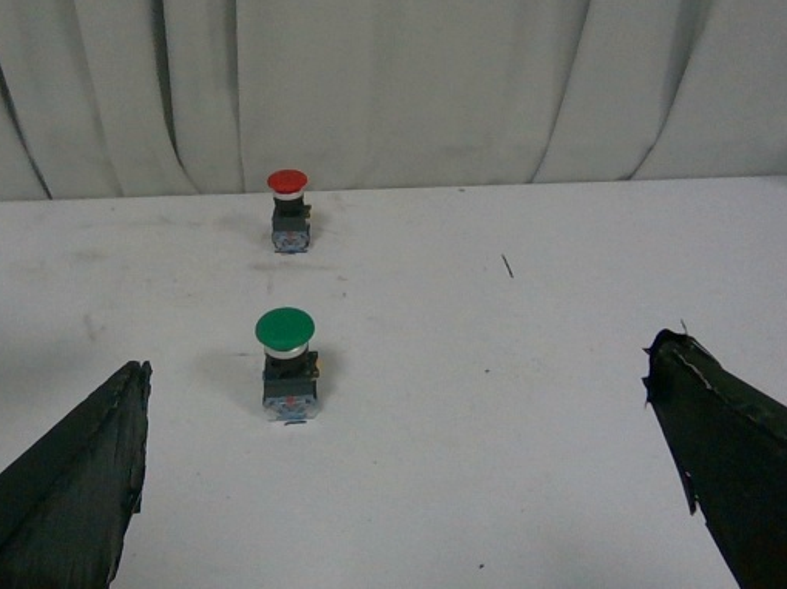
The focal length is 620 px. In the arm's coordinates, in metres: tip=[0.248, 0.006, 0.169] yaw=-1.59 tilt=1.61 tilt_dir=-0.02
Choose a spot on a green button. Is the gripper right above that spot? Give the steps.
Green button: pixel (284, 327)
Going straight down, the gripper lands: below the picture
Offset right in the picture ≈ -0.041 m
Offset up in the picture ≈ 0.240 m
Picture right, in the arm's axes = (cos(yaw), sin(yaw)) = (cos(-1.59), sin(-1.59)) = (-0.019, -1.000)
Picture up, in the arm's axes = (-sin(yaw), cos(yaw)) = (1.000, -0.019)
Move = offset right × picture right + offset up × picture up = -0.041 × (-0.019, -1.000) + 0.240 × (1.000, -0.019) = (0.241, 0.036) m
New position = tip + move = (0.248, 0.006) + (0.241, 0.036) = (0.489, 0.042) m
Distance to move = √(0.241² + 0.036²) = 0.244 m
Lined up (within 0.02 m)? 0.244 ≥ 0.02, so no
